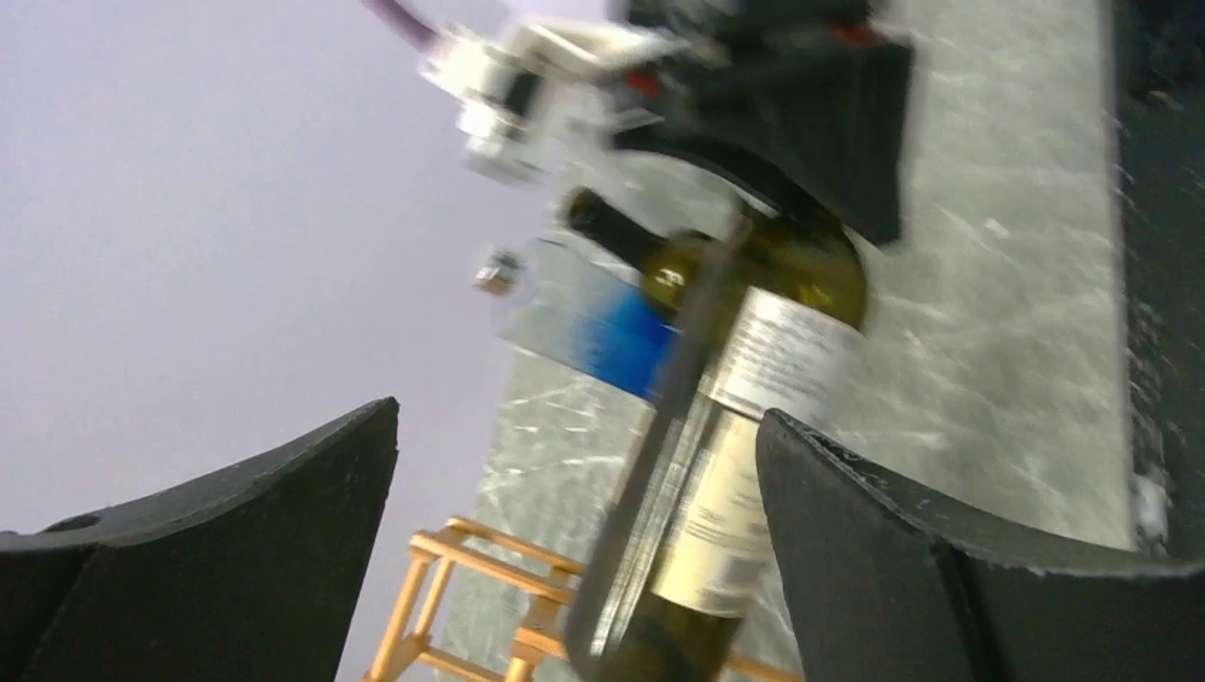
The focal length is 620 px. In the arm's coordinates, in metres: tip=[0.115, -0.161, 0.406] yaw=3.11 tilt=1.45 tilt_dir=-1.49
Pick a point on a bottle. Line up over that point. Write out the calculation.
Bottle: pixel (739, 469)
Where the gripper would land: (1006, 589)
Offset right in the image ≈ -0.015 m
Offset up in the image ≈ 0.016 m
Image right, in the arm's axes = (cos(yaw), sin(yaw)) = (cos(3.11), sin(3.11)) = (-1.000, 0.032)
Image up, in the arm's axes = (-sin(yaw), cos(yaw)) = (-0.032, -1.000)
Move = offset right × image right + offset up × image up = -0.015 × (-1.000, 0.032) + 0.016 × (-0.032, -1.000) = (0.014, -0.016) m
Target = tip + move = (0.115, -0.161) + (0.014, -0.016) = (0.129, -0.177) m
Length of the move = √(0.014² + (-0.016)²) = 0.021 m
Lined up before the move (within 0.02 m)? 0.021 ≥ 0.02, so no
